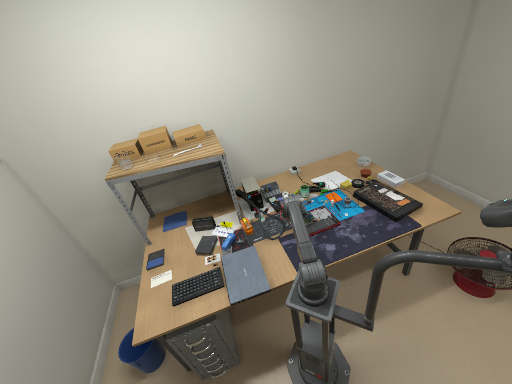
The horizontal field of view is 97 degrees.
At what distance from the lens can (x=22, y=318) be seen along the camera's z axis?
1279 mm

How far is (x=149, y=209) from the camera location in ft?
6.25

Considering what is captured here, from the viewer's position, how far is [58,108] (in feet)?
4.68

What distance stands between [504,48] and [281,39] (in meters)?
1.82

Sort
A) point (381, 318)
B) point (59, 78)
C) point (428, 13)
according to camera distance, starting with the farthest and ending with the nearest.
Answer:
point (428, 13) > point (381, 318) > point (59, 78)

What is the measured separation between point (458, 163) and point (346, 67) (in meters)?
1.70

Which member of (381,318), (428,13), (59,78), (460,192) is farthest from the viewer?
(460,192)

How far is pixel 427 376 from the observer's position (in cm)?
137.8

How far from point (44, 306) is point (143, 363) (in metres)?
0.73

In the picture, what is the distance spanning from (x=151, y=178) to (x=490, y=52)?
299.7cm

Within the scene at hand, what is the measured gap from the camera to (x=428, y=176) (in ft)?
9.23

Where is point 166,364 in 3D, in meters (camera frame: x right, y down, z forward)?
(-0.660, 1.271, 1.682)

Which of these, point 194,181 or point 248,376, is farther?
point 194,181

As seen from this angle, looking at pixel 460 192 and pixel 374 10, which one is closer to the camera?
pixel 374 10

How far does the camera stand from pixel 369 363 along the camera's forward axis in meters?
1.48

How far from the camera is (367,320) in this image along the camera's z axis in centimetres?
84.4

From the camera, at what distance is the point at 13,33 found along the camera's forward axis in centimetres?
121.2

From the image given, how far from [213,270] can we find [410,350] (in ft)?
4.58

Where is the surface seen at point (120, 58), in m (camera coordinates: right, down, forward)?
(-0.829, -0.816, 1.396)

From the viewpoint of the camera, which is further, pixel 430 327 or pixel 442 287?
pixel 442 287

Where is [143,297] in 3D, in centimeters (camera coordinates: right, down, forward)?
(-64.3, 60.3, 130.4)

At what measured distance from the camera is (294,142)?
6.752ft

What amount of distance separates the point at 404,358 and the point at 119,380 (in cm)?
197.3
